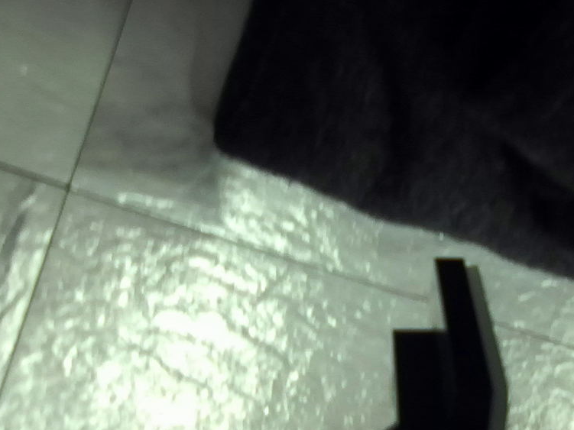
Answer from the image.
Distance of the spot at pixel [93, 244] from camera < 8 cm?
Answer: No
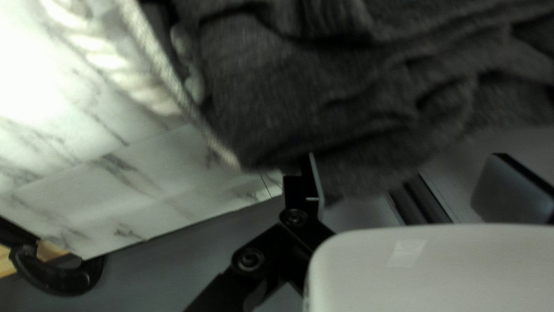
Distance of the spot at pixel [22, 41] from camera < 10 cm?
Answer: No
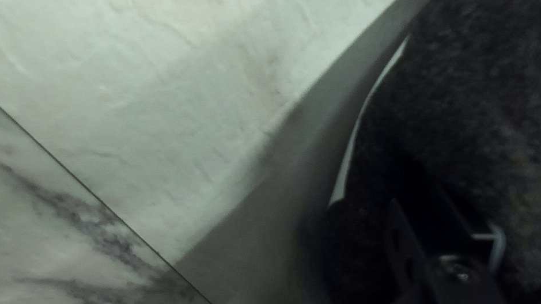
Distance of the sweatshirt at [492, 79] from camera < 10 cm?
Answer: No
